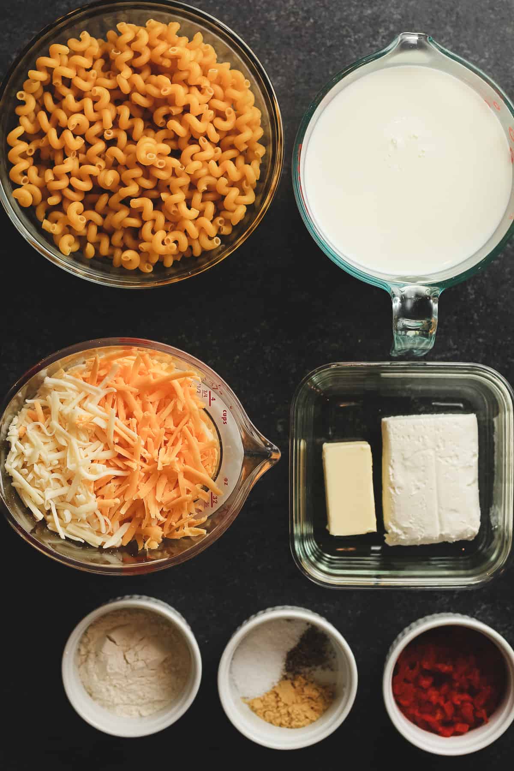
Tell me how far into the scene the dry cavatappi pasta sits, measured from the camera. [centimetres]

56.1 cm

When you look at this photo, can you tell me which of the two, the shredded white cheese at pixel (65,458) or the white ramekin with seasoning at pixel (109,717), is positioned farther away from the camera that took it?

the white ramekin with seasoning

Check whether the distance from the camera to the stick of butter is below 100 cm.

yes

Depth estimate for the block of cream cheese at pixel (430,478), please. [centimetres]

64.1 cm

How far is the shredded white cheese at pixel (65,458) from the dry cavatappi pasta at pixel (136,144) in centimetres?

19.1 cm

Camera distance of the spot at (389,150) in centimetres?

56.8 cm

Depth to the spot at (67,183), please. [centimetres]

56.4 cm

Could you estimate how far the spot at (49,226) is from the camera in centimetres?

57.2 cm

